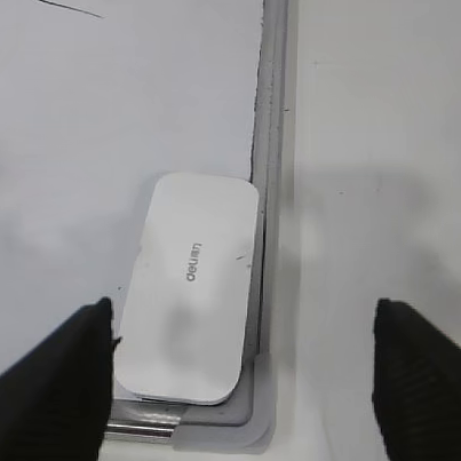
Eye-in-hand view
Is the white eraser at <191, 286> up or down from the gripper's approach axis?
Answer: Down
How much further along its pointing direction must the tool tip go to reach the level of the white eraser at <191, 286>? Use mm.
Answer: 146 mm
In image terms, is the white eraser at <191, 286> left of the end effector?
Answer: Yep
